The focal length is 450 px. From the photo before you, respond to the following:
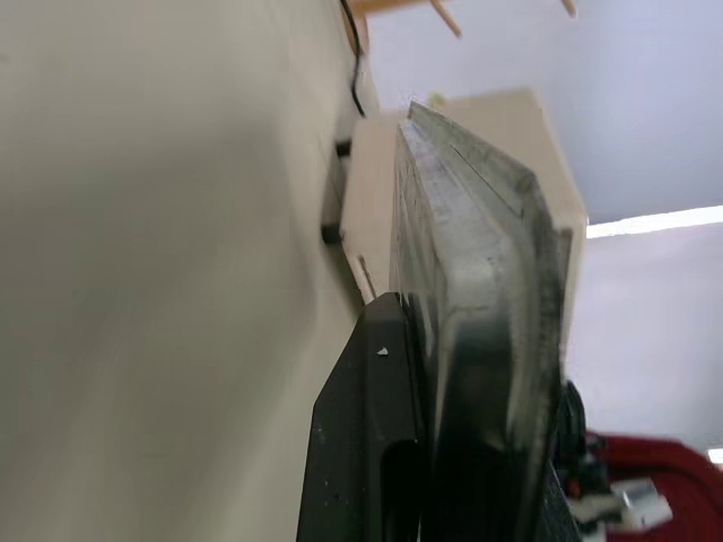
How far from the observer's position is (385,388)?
2.48 inches

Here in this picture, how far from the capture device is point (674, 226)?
2.950 ft

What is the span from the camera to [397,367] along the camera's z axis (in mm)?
66

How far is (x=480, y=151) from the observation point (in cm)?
6.9

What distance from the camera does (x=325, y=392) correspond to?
0.213 ft

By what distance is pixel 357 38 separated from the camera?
1.876 feet

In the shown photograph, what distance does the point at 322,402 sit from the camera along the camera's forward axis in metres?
0.064
